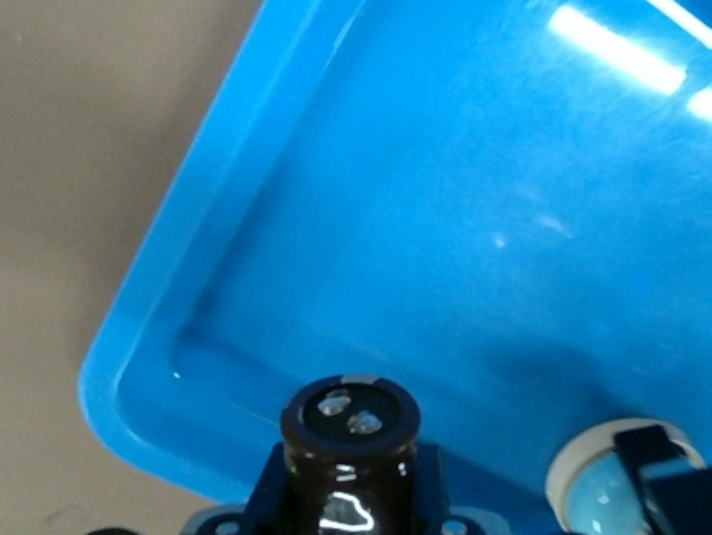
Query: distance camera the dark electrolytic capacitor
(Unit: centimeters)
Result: 12.9
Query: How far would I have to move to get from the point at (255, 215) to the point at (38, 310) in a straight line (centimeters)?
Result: 9.7
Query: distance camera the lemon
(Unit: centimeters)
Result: Not in frame.
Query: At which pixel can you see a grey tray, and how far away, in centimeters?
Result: No grey tray in view.
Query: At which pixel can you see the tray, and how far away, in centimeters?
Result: (245, 191), 21.4 centimetres
